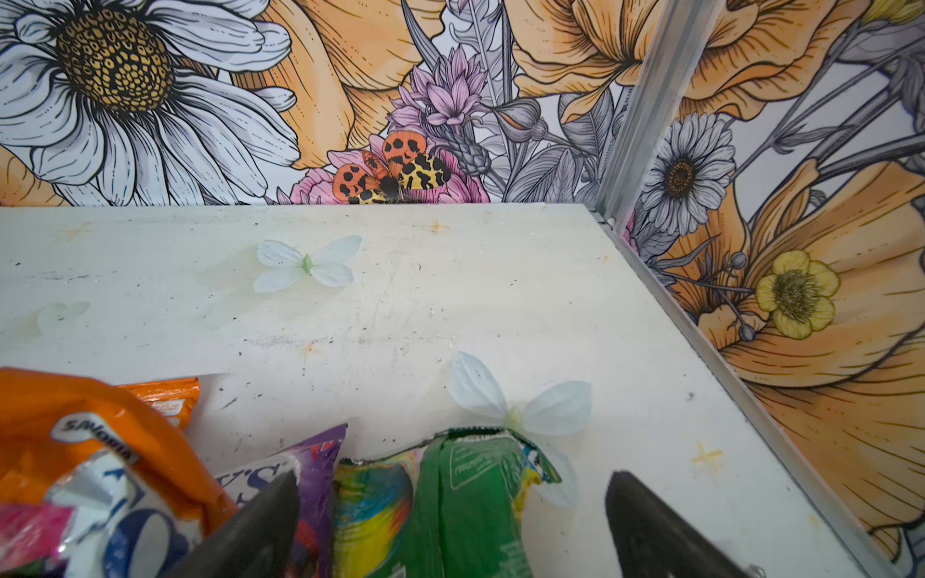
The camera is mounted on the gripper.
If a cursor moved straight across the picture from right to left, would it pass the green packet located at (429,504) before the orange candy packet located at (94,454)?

yes

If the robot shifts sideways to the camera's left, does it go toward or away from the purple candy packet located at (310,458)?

toward

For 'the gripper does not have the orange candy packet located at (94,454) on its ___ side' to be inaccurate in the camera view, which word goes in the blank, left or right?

left

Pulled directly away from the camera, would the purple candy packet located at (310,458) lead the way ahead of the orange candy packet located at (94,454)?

yes

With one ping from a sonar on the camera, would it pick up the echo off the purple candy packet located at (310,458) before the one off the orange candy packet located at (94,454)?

no

